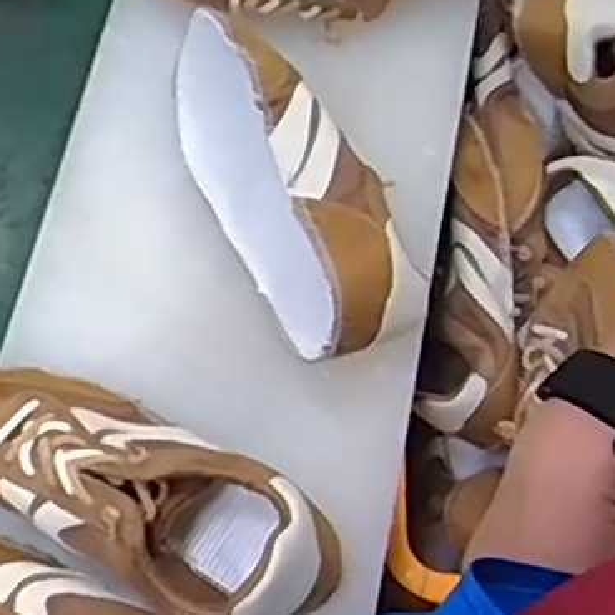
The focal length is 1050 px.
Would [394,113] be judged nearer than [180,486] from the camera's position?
No

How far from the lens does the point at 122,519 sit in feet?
1.682

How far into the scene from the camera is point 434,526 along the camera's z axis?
0.791m

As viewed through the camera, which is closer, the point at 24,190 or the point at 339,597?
the point at 339,597

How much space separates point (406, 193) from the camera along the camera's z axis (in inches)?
27.97

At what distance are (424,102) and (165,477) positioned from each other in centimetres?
32.0

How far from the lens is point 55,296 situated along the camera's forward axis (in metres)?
0.648

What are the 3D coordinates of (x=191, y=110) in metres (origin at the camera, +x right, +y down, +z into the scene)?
(-0.071, -0.121, 0.661)

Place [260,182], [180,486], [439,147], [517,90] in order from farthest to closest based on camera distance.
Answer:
[517,90], [439,147], [260,182], [180,486]

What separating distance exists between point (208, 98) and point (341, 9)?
123 mm

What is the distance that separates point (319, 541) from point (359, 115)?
300mm

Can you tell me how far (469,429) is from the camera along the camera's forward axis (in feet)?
2.406

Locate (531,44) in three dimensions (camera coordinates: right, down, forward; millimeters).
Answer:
(152, -179, 723)

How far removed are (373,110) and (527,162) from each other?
128 mm

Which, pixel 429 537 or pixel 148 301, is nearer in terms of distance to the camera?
pixel 148 301

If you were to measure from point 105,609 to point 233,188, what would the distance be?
0.249 m

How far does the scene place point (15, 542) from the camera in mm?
580

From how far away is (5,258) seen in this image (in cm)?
69.7

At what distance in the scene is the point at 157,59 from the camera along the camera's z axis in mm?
698

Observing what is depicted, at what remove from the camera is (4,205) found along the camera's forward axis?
2.333ft

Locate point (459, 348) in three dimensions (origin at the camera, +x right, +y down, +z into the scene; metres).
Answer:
(0.106, 0.028, 0.733)

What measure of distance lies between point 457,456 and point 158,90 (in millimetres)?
345

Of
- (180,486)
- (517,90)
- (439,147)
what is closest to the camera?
(180,486)
